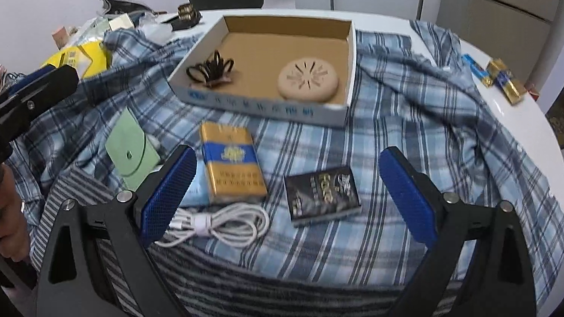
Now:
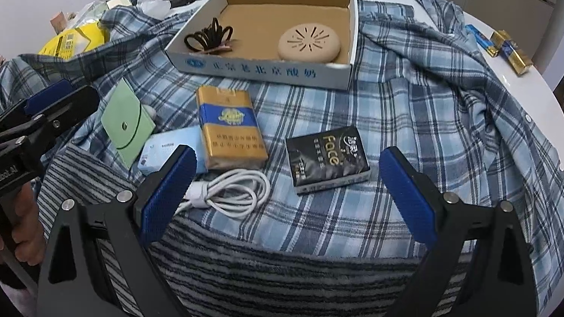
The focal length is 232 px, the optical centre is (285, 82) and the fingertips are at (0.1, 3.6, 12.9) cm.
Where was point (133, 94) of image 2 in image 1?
[136, 123]
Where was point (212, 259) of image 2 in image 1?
[216, 284]
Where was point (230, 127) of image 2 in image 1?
[232, 165]
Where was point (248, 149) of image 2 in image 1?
[249, 186]
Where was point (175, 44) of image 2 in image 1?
[177, 76]
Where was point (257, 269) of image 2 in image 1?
[257, 293]
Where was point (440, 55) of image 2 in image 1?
[434, 92]
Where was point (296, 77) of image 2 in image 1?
[295, 115]
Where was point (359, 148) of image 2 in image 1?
[352, 186]
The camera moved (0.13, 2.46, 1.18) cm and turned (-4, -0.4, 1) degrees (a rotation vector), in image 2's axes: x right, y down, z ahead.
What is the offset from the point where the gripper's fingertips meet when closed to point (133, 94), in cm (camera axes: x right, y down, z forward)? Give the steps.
In image 1: (136, 123)
Lens distortion: too large to triangulate
Depth by eye ≈ 22.5 cm
Right of the camera ≈ -17.5 cm
Down from the camera ≈ 1.4 cm
Offset = (right, down, depth) − fingertips = (-17.5, 1.4, 22.5) − (0.1, 3.6, 12.9) = (-17.6, -2.2, 9.6) cm
Between the fingers? no
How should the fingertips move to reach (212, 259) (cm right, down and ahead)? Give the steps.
In image 1: (216, 284)
Lens distortion: too large to triangulate
Depth by eye ≈ 12.2 cm
Right of the camera ≈ -5.1 cm
Down from the camera ≈ 12.5 cm
Offset = (right, down, depth) − fingertips = (-5.1, 12.5, 12.2) − (0.1, 3.6, 12.9) = (-5.2, 8.9, -0.7) cm
Between the fingers? no
